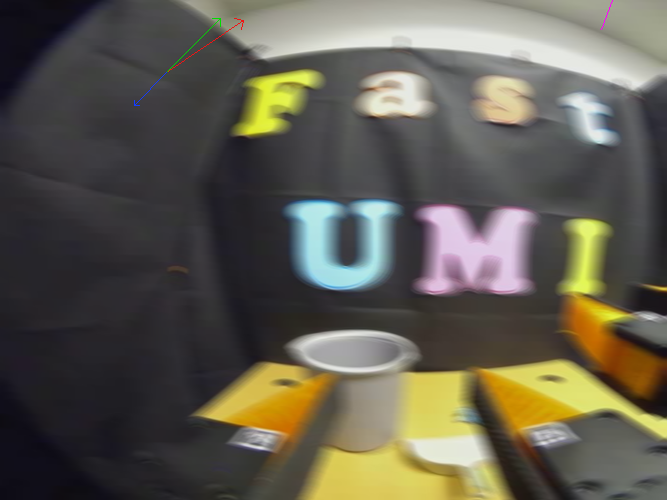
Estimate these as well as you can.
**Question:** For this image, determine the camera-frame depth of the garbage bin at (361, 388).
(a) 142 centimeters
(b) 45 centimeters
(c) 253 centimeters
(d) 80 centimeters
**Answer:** b

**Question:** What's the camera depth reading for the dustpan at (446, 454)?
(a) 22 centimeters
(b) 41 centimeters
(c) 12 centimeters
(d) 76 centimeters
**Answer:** b

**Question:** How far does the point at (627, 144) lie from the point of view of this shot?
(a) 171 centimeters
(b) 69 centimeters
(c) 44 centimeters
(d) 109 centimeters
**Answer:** b

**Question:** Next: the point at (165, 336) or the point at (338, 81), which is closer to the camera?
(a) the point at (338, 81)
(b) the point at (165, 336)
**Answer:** b

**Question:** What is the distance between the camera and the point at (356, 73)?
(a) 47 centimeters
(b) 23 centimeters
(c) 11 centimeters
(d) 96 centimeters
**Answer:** d

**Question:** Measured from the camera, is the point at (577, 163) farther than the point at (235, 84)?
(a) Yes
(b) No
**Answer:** b

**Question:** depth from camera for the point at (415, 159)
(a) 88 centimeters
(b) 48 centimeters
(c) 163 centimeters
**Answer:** a

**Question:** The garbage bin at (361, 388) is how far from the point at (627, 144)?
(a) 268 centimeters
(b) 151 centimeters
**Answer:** b

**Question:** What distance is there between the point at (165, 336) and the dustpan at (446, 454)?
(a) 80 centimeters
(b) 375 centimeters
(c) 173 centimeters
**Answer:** a

